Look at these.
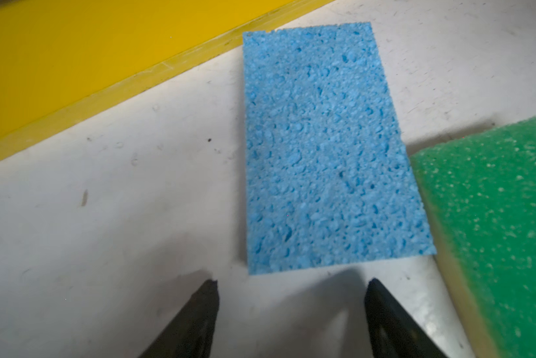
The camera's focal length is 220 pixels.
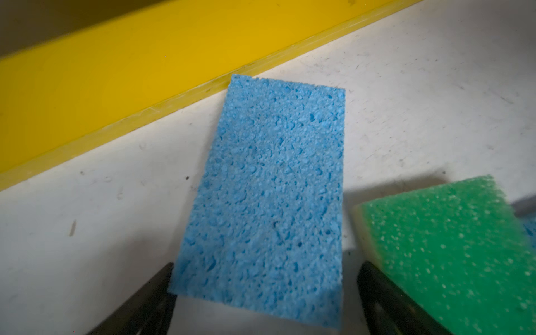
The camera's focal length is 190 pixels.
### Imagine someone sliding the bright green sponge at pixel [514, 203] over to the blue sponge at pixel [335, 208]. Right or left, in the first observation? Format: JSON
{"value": "left"}

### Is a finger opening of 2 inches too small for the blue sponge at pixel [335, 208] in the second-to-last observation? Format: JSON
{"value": true}

